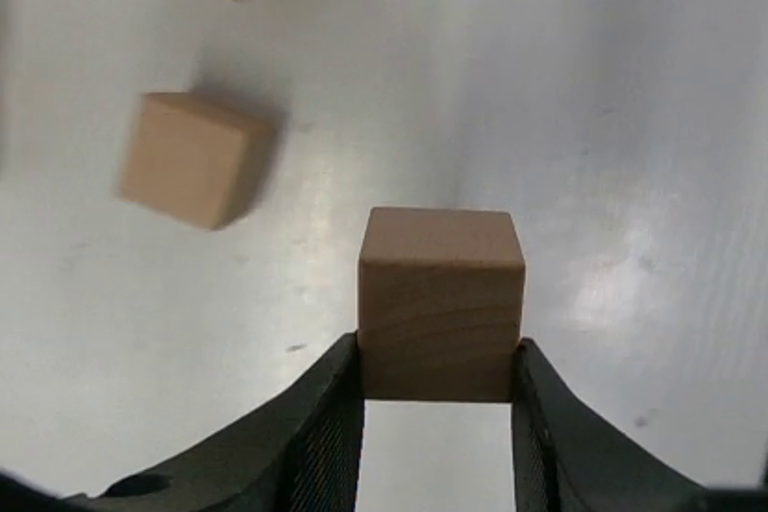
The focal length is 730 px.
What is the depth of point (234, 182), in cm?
19.9
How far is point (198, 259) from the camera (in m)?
0.234
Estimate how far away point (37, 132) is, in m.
0.224
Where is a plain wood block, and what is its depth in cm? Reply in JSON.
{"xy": [441, 302], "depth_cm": 13.5}
